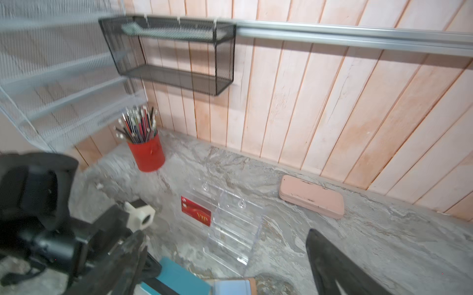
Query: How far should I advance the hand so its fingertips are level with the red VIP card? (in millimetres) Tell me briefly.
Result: The red VIP card is 234 millimetres ahead.
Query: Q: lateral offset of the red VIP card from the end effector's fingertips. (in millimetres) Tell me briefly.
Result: Looks like 86 millimetres left.
